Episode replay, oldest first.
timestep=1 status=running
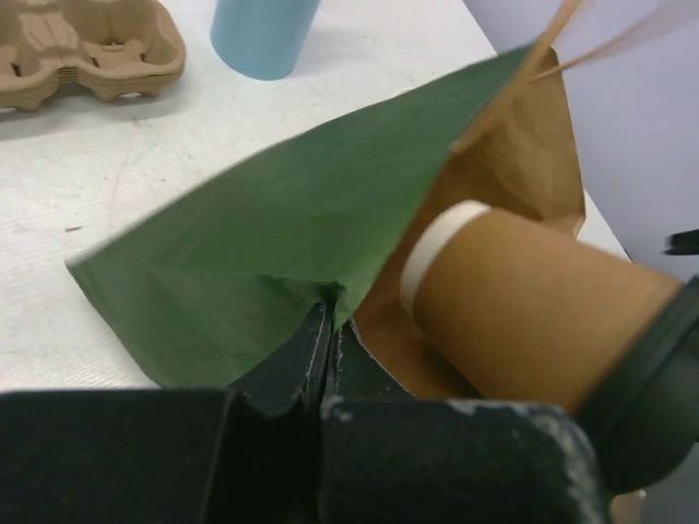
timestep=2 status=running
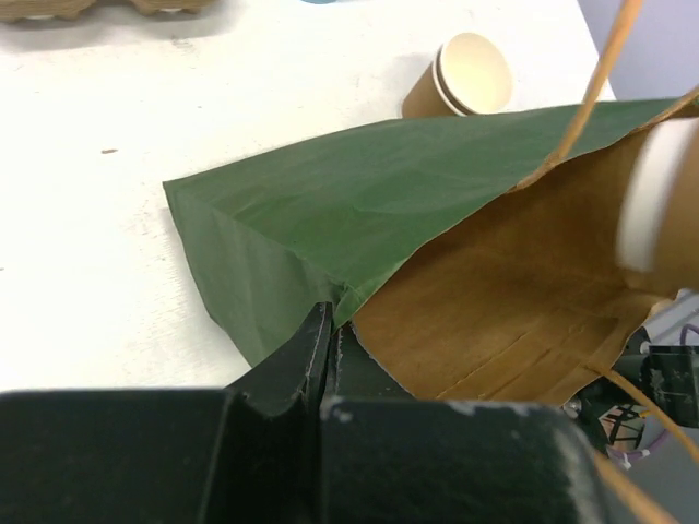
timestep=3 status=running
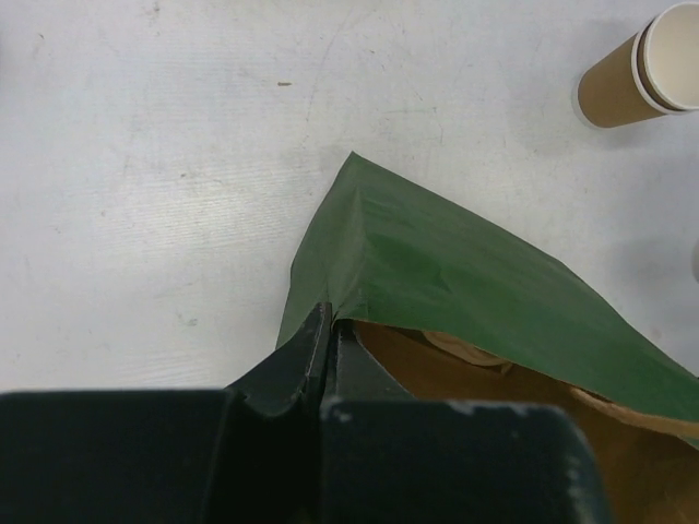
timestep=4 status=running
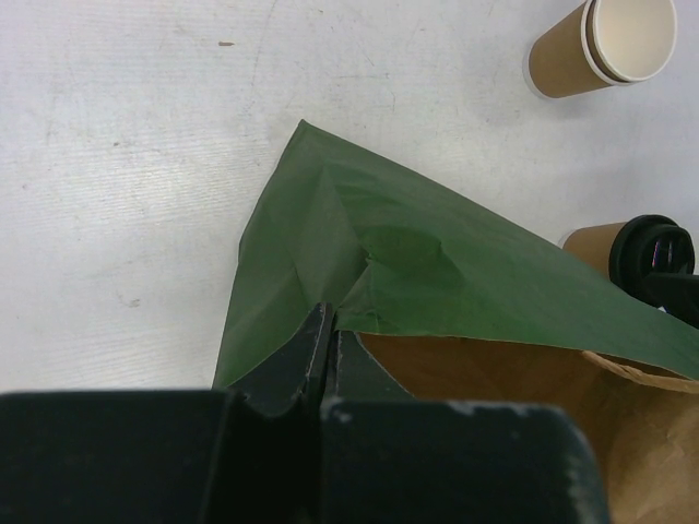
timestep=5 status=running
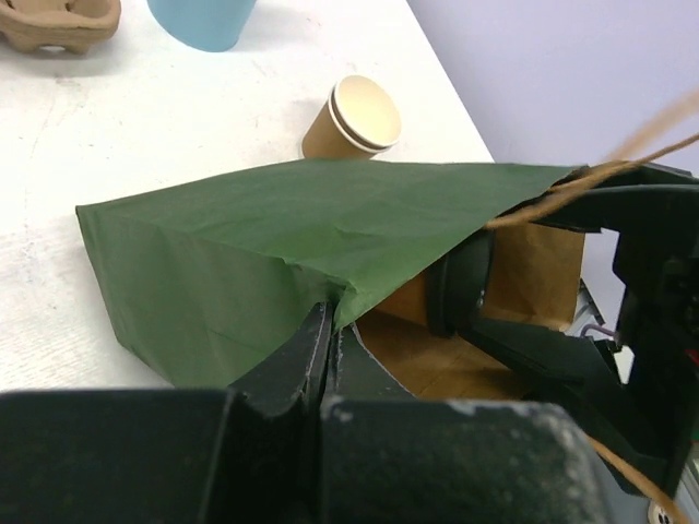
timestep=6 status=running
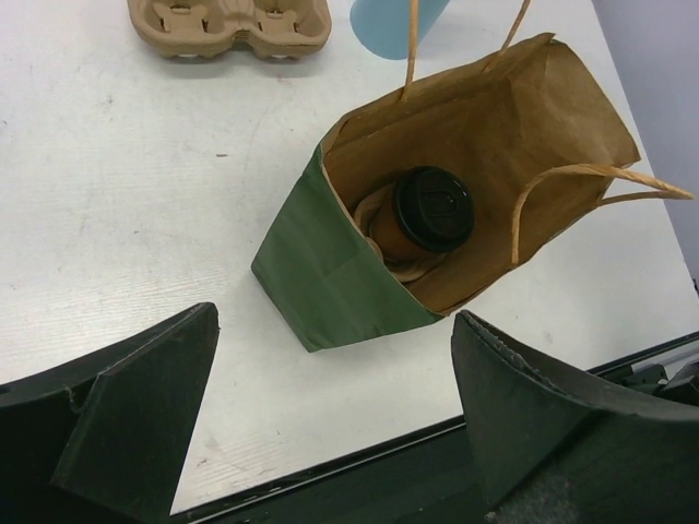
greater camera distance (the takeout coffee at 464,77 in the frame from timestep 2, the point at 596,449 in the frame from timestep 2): point at 596,449 in the frame from timestep 2
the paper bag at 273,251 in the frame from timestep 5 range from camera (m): 0.159
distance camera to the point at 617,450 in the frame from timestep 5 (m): 0.182
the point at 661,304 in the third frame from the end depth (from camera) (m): 0.355
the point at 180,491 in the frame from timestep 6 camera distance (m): 0.393
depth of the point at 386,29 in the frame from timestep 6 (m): 0.543
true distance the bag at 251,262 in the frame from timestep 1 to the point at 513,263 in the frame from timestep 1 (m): 0.097
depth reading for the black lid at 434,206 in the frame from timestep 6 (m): 0.397
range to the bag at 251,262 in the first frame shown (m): 0.162
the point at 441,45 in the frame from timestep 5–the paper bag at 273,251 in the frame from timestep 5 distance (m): 0.809
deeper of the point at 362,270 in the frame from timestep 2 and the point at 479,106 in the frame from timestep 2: point at 479,106 in the frame from timestep 2
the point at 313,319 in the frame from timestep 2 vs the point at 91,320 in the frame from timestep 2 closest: point at 313,319 in the frame from timestep 2
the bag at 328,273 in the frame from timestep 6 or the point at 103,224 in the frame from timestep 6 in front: bag at 328,273 in the frame from timestep 6
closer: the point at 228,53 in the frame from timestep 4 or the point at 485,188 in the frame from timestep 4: point at 228,53 in the frame from timestep 4
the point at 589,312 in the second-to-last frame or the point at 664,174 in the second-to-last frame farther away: point at 589,312 in the second-to-last frame
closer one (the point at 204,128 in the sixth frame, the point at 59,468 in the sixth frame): point at 59,468 in the sixth frame
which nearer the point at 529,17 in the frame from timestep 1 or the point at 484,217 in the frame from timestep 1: point at 484,217 in the frame from timestep 1
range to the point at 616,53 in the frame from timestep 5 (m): 0.634
